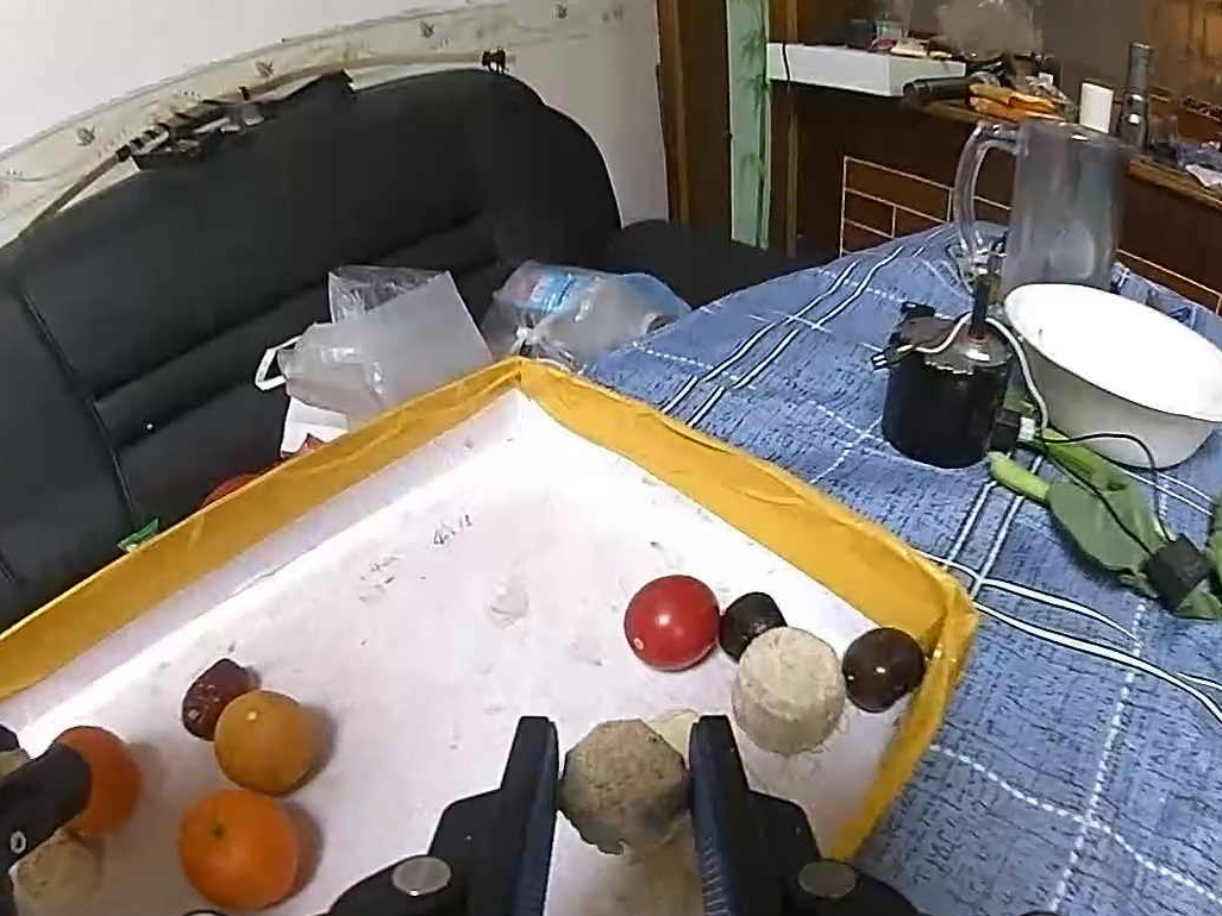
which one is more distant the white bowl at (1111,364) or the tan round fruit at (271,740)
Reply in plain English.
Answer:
Between the tan round fruit at (271,740) and the white bowl at (1111,364), the one that lies farther from the camera is the white bowl.
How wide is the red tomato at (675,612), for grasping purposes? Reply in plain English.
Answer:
Measured across, the red tomato at (675,612) comes to 3.0 cm.
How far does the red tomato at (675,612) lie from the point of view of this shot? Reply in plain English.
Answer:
The red tomato at (675,612) appears at a camera distance of 23.0 cm.
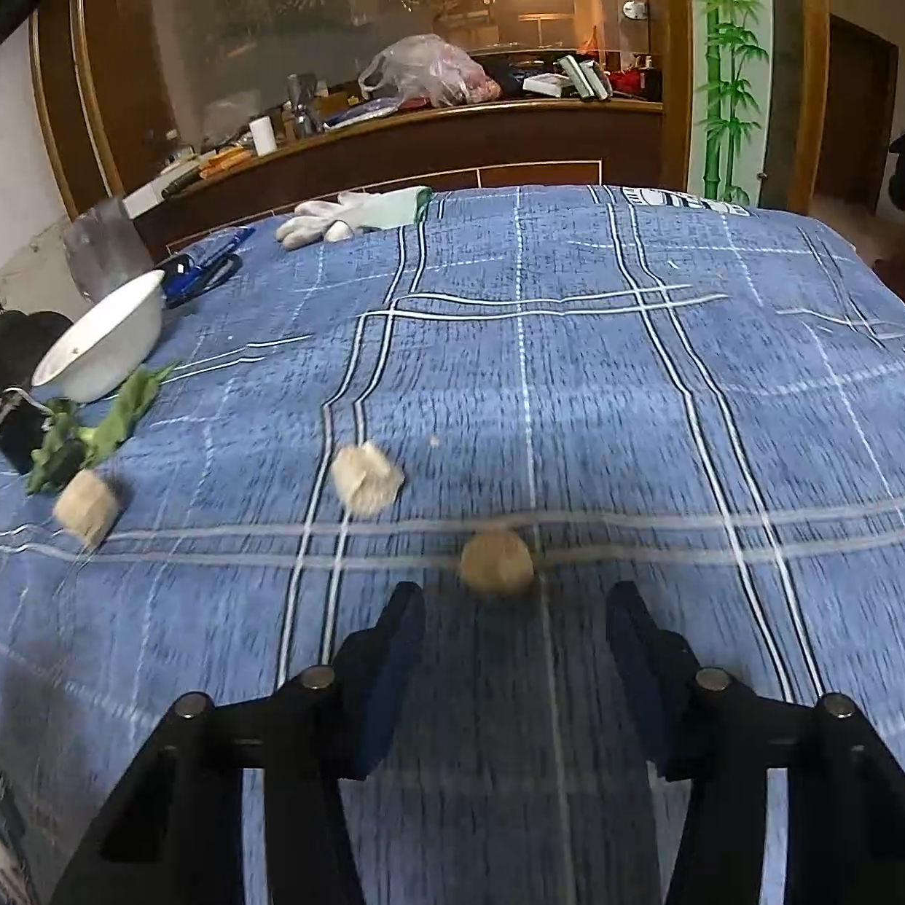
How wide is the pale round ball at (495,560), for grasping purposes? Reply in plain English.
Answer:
Measured across, the pale round ball at (495,560) comes to 2.2 cm.
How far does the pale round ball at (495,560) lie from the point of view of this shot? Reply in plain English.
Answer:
The pale round ball at (495,560) appears at a camera distance of 13.2 cm.
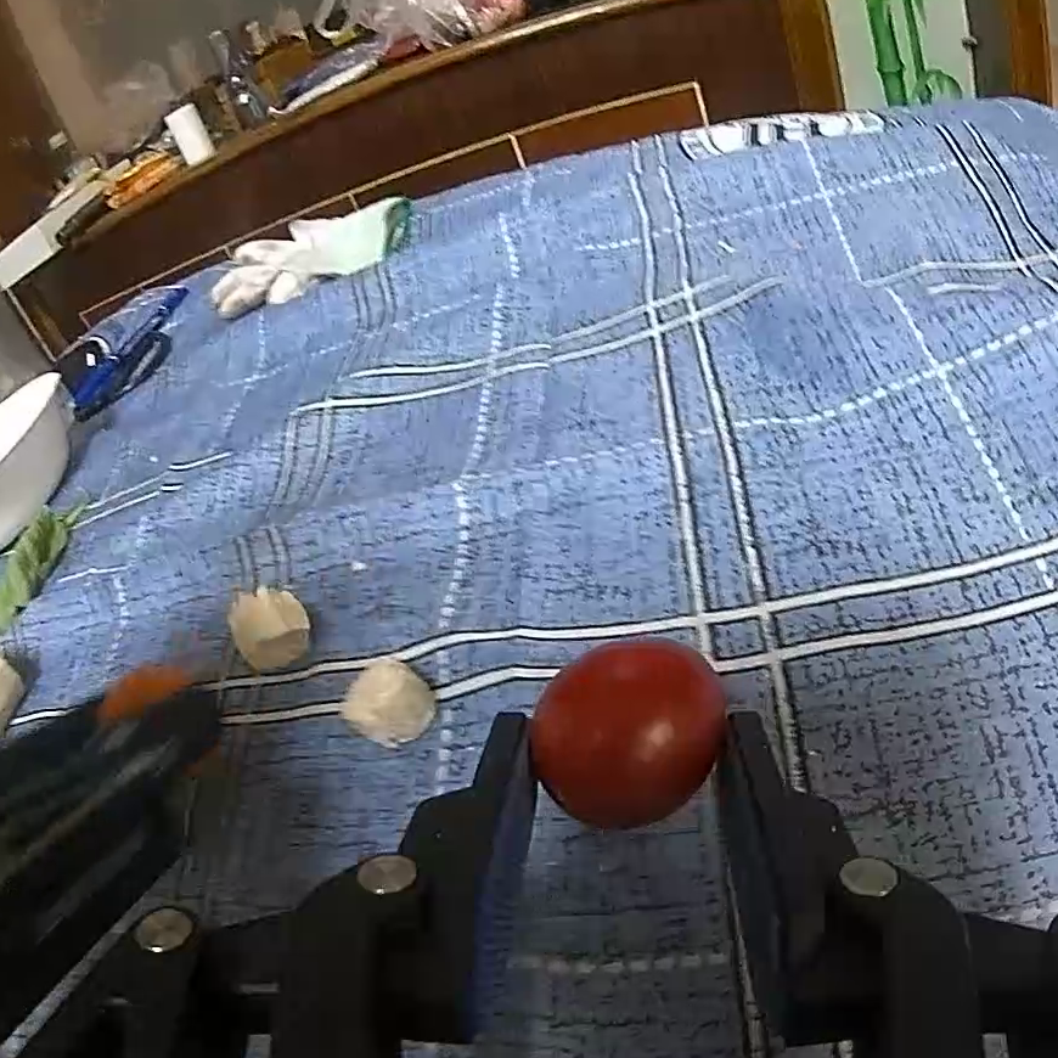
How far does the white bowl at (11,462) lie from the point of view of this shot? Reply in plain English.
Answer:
The white bowl at (11,462) appears at a camera distance of 32.0 cm.
